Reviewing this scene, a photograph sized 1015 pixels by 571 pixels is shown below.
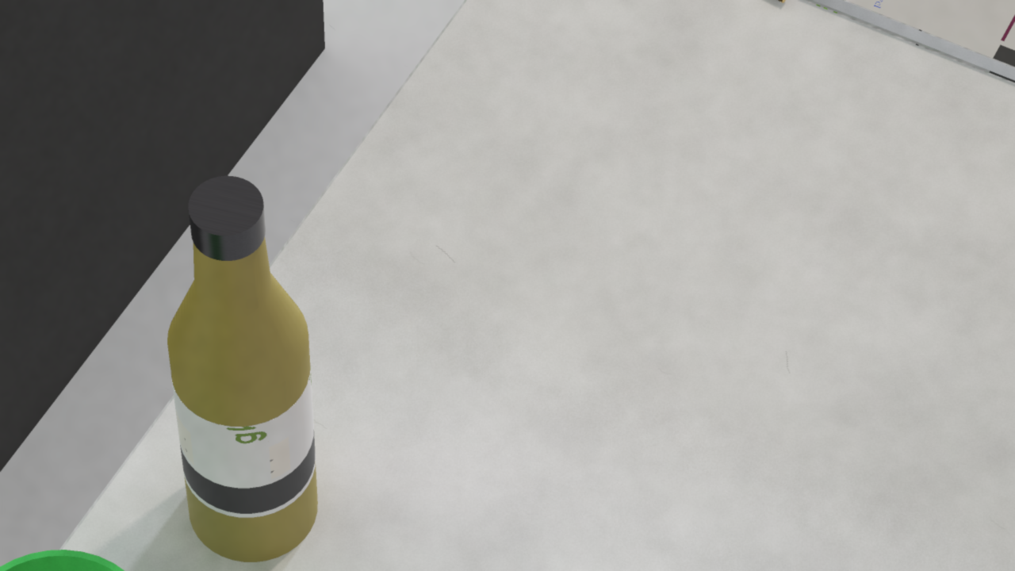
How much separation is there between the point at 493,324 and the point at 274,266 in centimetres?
11.3

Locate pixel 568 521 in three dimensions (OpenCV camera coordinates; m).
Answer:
(0.028, 0.110, 1.299)

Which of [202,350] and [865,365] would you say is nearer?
[202,350]

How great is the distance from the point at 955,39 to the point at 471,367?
323mm

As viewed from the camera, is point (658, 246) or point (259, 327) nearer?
point (259, 327)

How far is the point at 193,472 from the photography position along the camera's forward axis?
1237 mm

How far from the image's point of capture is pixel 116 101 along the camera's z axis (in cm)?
199.8

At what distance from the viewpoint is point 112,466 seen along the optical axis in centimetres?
208.7

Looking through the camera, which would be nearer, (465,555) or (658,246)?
(465,555)

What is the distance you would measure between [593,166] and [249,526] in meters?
0.28

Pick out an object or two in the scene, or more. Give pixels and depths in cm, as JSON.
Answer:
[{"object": "bottle", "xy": [242, 385], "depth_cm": 116.6}]

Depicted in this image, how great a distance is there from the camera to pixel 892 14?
4.823 feet

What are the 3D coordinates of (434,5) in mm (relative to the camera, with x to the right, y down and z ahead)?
(-62, -237, 2362)

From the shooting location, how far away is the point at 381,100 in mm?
2300

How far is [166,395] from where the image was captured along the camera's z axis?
212.5 cm

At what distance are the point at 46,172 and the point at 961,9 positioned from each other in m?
0.73

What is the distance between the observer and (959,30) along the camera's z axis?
1465mm

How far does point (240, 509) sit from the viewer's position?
4.080ft
